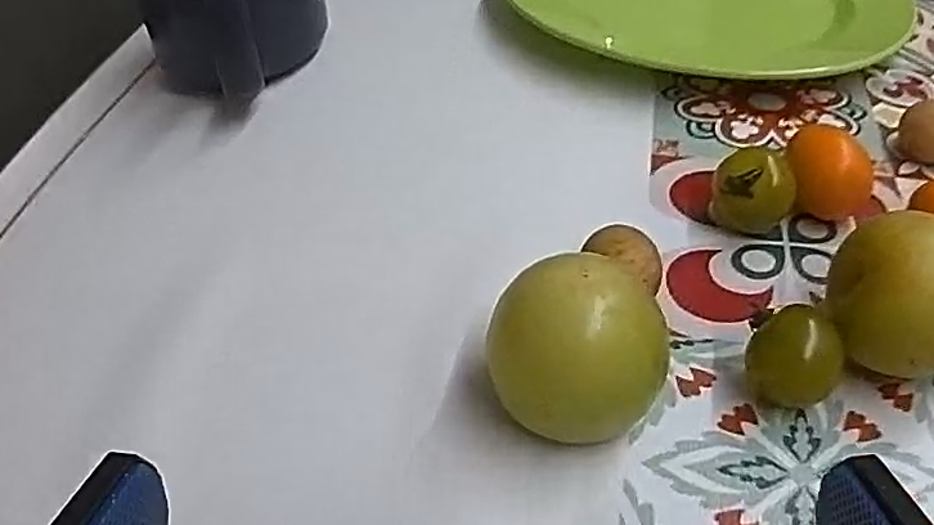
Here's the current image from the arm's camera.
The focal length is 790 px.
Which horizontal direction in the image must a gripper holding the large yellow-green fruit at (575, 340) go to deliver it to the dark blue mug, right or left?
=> left
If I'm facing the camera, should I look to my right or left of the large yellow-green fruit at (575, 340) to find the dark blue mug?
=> right
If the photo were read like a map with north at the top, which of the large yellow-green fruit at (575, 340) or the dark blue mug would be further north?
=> the dark blue mug
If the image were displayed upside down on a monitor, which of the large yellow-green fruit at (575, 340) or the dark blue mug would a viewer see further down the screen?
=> the dark blue mug
